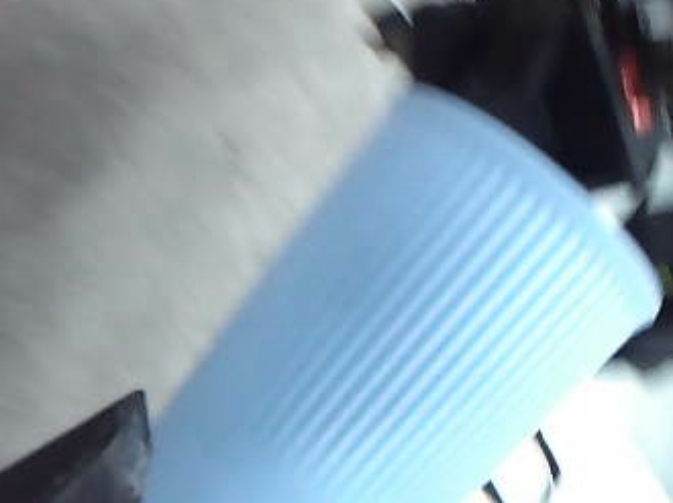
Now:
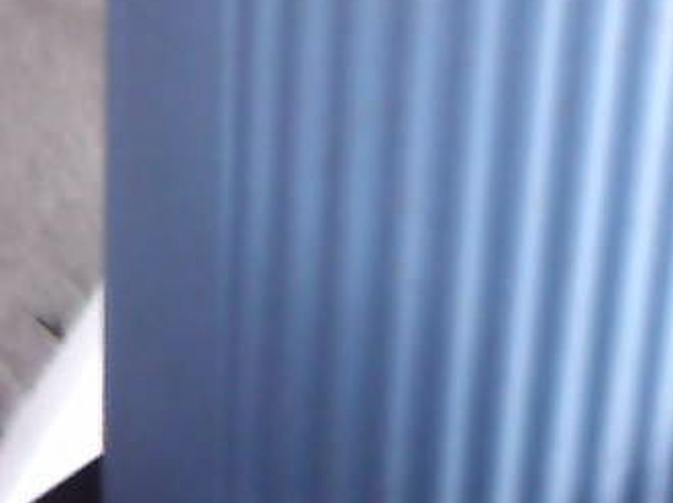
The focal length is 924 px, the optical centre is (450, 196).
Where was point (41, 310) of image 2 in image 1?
out of view
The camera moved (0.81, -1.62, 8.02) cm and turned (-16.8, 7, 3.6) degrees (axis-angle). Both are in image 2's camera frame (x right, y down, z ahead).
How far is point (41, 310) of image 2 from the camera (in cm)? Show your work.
In image 1: out of view, so can't triangulate
Depth by eye ~ 27.5 cm
